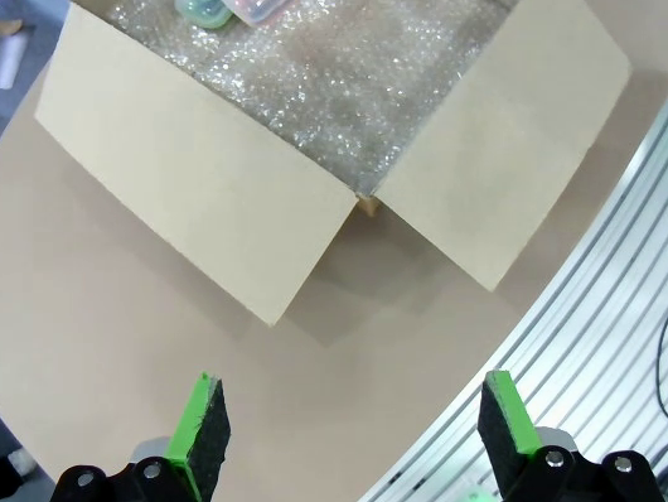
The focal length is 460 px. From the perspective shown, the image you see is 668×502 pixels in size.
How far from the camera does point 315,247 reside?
0.323 meters

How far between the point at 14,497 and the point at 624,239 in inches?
90.72

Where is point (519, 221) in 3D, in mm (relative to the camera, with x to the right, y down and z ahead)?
(138, -22, 321)

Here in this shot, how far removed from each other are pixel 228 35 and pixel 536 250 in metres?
0.359

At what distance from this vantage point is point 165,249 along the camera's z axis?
43.0 cm

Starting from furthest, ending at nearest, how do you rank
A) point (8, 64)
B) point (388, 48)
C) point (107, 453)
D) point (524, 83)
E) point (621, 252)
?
point (8, 64)
point (621, 252)
point (107, 453)
point (388, 48)
point (524, 83)

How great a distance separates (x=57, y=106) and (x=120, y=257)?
16.9cm

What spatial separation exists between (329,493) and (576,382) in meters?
0.342

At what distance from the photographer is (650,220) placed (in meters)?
0.506

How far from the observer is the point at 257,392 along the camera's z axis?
0.415 meters

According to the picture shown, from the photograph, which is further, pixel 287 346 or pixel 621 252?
pixel 621 252

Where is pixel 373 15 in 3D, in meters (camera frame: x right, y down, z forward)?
(0.038, -0.225, 0.397)

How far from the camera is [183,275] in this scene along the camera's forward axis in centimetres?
42.7

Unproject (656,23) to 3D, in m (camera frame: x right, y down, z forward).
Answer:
(0.356, -0.254, 0.370)

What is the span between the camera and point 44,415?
1.460 feet

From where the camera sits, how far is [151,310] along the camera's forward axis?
1.411 feet

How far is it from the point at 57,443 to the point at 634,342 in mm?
739

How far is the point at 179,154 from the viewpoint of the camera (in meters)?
0.341

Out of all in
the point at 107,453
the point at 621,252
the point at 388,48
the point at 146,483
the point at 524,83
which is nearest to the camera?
the point at 146,483

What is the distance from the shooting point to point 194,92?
32.1 cm

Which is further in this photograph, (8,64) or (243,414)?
(8,64)

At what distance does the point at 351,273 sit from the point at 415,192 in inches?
5.17

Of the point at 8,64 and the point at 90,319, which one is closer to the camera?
the point at 90,319
